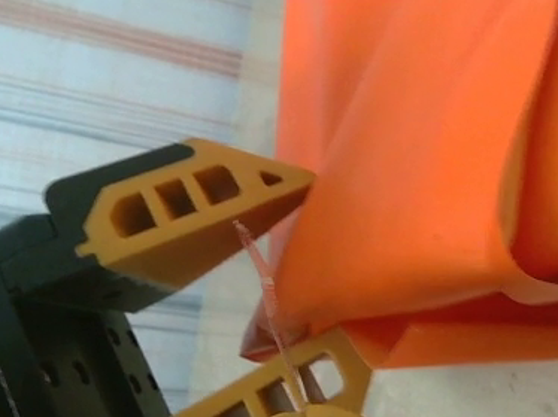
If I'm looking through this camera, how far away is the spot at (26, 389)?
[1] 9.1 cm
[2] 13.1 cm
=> 2
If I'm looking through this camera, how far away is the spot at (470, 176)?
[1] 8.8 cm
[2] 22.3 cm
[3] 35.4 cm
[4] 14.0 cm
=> 1
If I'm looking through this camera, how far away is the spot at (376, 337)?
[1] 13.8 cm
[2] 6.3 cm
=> 1
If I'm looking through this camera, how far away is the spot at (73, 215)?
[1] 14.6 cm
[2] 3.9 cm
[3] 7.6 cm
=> 1
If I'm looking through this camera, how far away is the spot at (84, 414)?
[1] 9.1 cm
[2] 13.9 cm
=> 2
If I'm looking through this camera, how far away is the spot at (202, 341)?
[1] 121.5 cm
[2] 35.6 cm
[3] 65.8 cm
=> 3
